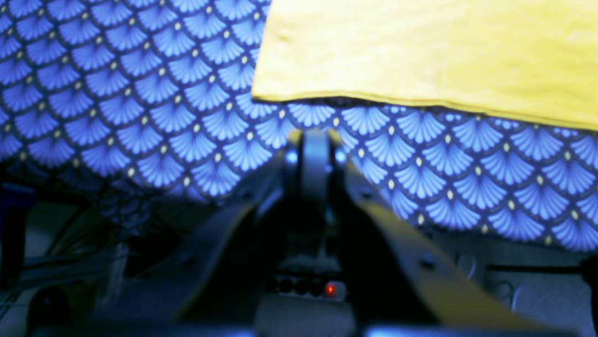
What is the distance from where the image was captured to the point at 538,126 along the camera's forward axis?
0.209 meters

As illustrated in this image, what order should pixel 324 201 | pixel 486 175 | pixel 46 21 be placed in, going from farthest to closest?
pixel 46 21, pixel 486 175, pixel 324 201

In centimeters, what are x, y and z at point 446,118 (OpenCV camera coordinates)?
(10.5, -3.6, 21.2)

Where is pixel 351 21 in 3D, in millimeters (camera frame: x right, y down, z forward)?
(41, -113, 231)

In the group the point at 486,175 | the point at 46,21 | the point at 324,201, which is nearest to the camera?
the point at 324,201

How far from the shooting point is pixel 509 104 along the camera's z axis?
0.691 feet

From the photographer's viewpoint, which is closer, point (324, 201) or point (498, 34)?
point (324, 201)

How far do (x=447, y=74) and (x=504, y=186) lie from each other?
3.49 inches

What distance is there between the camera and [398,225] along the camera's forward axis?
7.5cm

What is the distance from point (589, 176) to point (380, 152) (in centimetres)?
14.5

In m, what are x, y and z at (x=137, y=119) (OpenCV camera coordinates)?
(-0.118, -0.036, 0.224)

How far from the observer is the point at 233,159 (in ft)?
0.691

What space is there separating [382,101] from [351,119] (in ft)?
0.084

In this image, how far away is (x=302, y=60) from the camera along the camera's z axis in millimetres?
224

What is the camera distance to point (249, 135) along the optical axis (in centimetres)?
21.5

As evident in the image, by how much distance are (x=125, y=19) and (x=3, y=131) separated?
12.3 cm

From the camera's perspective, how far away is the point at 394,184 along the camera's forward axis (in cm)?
20.4

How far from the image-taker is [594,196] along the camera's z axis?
0.646ft

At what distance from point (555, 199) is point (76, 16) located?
15.13 inches

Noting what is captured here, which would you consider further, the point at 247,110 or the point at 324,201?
the point at 247,110

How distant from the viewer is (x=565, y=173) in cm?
20.1

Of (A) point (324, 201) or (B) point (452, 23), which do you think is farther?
(B) point (452, 23)
